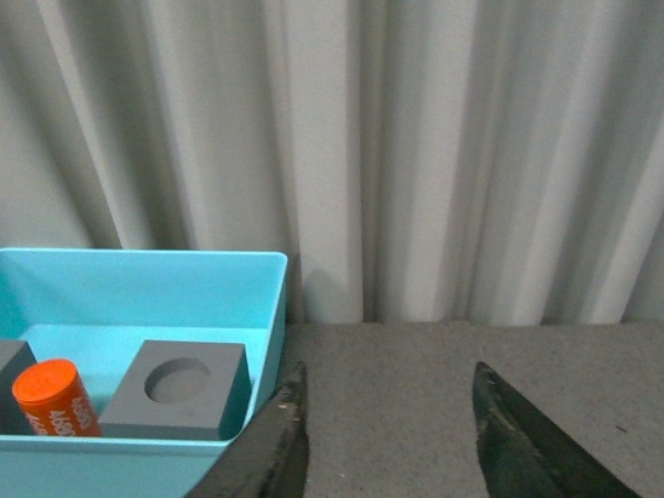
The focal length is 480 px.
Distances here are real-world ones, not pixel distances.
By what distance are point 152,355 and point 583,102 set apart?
0.445 metres

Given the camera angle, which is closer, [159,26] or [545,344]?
[159,26]

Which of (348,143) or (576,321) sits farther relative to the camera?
(576,321)

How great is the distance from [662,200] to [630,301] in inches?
5.65

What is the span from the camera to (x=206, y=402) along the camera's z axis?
1.191ft

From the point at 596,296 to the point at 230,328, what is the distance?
425 millimetres

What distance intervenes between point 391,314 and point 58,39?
434 millimetres

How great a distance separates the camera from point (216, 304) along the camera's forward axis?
1.785 feet

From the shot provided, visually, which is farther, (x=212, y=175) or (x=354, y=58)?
(x=212, y=175)

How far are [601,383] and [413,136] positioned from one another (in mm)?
317

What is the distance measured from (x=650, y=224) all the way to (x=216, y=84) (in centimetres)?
45.3

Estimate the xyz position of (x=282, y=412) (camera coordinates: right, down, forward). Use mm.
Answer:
(-8, 28, 80)

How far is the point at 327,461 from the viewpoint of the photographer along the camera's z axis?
1.337ft

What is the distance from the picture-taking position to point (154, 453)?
1.043 feet

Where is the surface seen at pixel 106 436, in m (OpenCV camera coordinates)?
(-0.166, 0.138, 0.350)

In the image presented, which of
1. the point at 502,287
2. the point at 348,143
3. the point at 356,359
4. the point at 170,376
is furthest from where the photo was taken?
the point at 502,287

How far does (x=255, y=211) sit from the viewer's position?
0.524m

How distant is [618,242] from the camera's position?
0.508 m

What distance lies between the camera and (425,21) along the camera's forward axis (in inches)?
16.81

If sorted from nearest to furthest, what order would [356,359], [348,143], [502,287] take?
[348,143], [356,359], [502,287]

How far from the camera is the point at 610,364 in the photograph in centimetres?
50.7

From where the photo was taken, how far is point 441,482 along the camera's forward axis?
0.387 m

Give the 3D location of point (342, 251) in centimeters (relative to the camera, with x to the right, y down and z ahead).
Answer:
(1.1, 0.3, 52.4)
